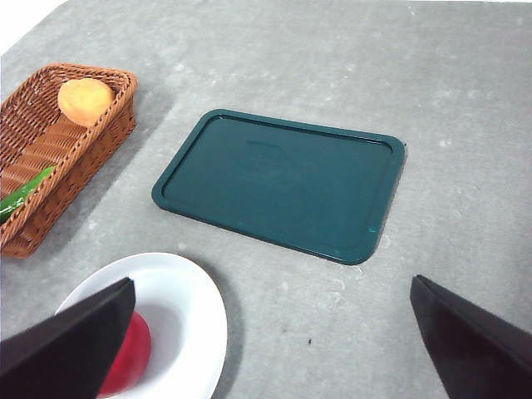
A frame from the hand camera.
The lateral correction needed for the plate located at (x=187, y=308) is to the left.
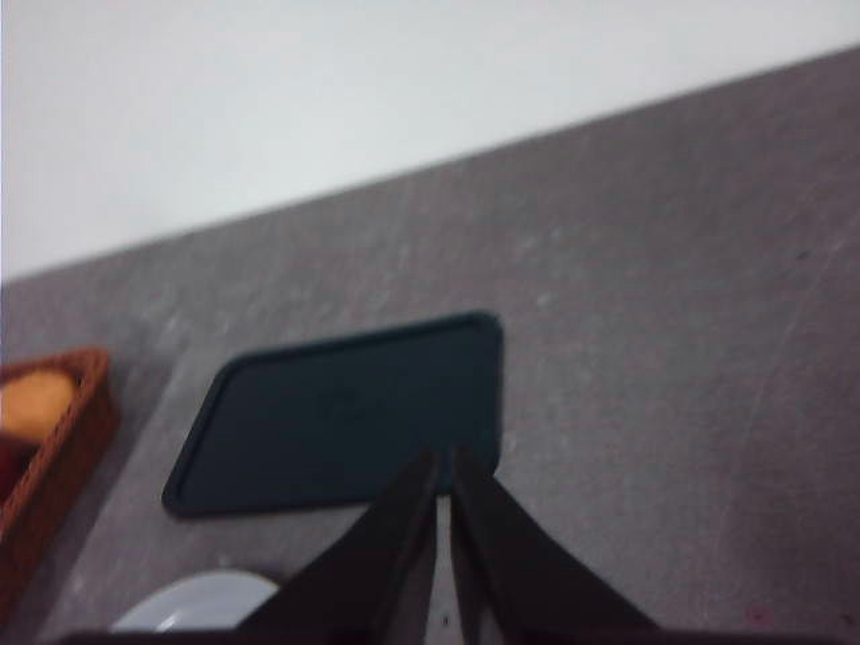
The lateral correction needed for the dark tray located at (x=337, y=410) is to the left.
